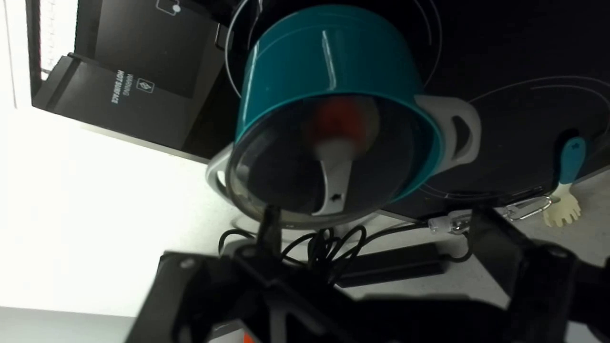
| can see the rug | no |
